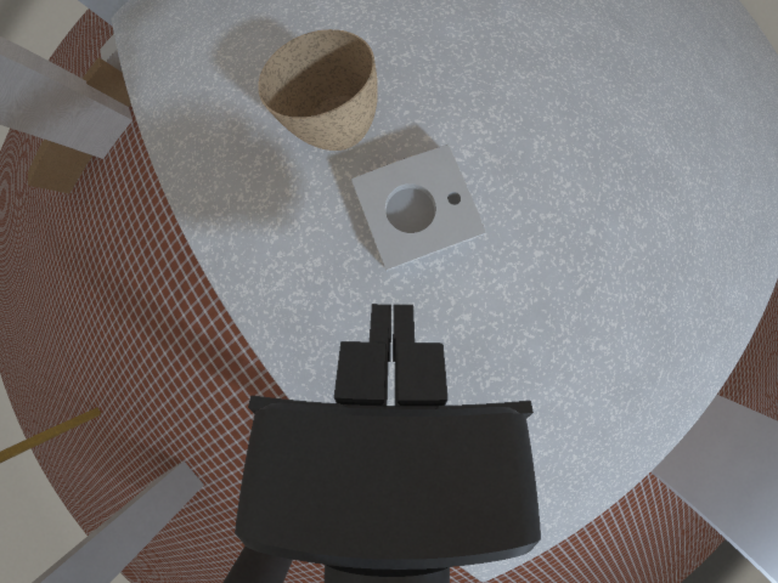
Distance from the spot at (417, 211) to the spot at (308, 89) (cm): 12.2
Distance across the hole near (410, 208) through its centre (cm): 3.3
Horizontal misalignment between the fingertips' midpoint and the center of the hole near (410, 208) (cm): 6.4
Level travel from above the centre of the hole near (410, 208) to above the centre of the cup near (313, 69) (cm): 8.9
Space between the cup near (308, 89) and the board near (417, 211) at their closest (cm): 2.3
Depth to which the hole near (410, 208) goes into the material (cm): 1.1
